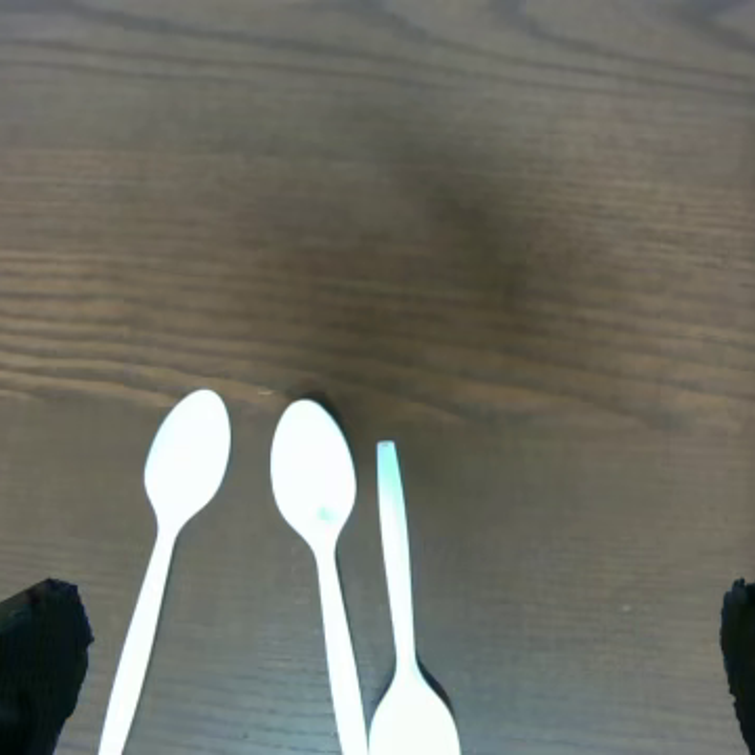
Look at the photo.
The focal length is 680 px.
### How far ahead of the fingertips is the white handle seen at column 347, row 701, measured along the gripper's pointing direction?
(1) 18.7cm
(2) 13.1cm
(2)

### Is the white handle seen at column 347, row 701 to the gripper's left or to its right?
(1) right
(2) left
(2)

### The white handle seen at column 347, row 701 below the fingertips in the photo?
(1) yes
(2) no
(1)

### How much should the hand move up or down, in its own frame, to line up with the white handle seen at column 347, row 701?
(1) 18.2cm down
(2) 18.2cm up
(1)

